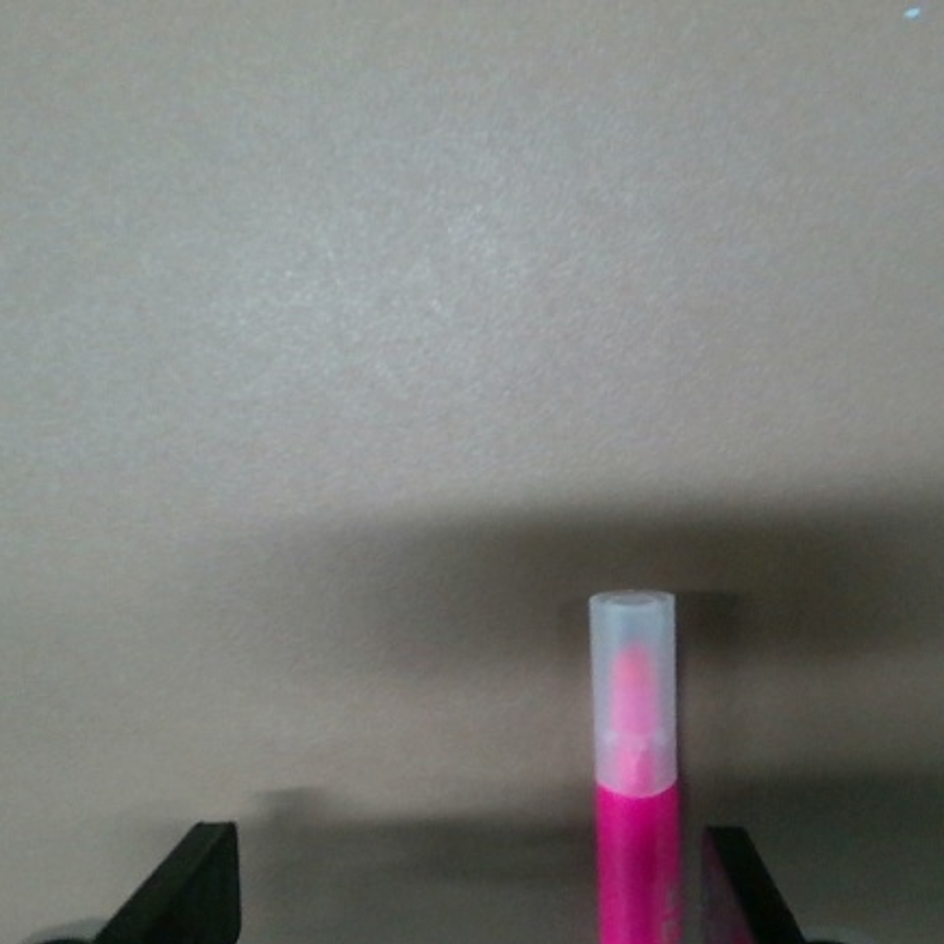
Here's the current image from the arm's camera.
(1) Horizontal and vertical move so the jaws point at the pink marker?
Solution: Right by 31 mm and up by 8 mm.
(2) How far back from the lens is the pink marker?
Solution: ~152 mm.
